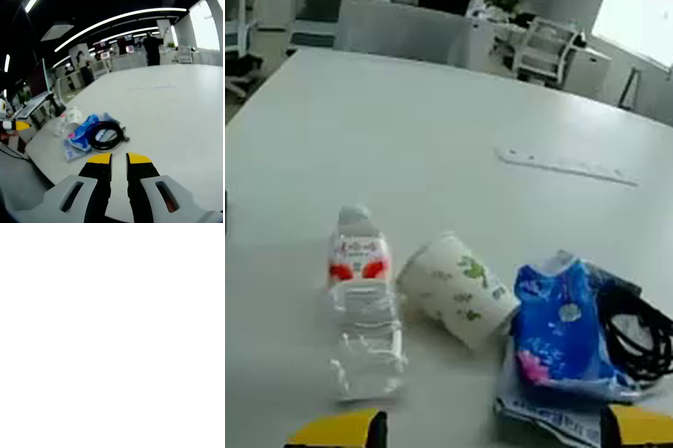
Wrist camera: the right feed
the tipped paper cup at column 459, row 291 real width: 2.2 inches
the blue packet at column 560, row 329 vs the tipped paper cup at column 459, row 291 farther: the blue packet
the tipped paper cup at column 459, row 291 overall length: 3.3 inches
